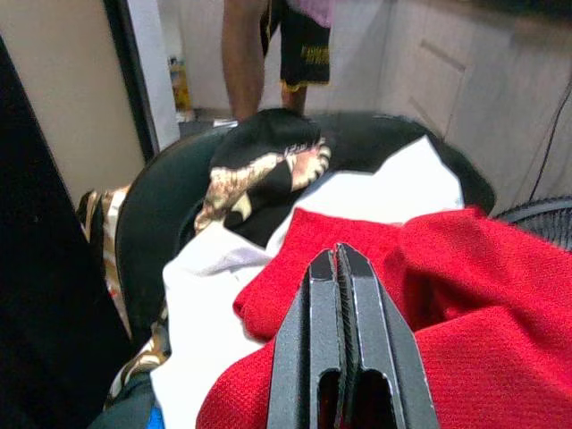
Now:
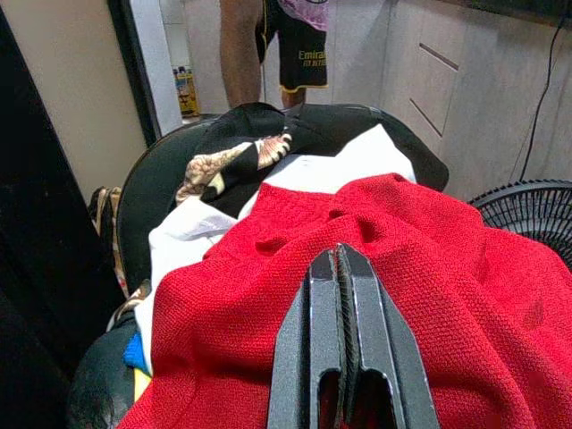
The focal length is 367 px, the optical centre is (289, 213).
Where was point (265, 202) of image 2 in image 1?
[302, 231]
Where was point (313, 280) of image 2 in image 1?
on the gripper
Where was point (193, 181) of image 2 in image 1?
[215, 205]
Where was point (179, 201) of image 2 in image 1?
[198, 229]
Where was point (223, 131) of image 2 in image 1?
[243, 141]
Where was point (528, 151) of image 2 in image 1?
[542, 160]
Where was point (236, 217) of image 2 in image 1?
[264, 247]
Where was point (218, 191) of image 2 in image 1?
[244, 216]
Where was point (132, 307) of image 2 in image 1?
[147, 368]
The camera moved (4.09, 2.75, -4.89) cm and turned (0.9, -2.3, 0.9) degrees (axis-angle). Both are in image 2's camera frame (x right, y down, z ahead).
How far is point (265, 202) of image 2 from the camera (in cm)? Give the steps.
Match in image 1: (302, 231)
Lens distortion: small
Corrected for the turn = (302, 231) rotated by (-0.9, 2.3, -0.9) degrees = (317, 237)
Disparity in x = 317 - 265 = 52 px
Pixels from centre = 317 - 289 = 28 px
Depth = (focal length · move right - pixels from centre · move ahead) / disparity = (367 · 4.09 - 28 · (-4.89)) / 52 = (1501.03 - (-136.92)) / 52 = 1637.95 / 52 = 31.5 cm
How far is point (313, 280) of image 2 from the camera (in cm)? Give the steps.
Match in image 1: it moves with the camera, so can't triangulate
Estimated depth ≈ 8.8 cm
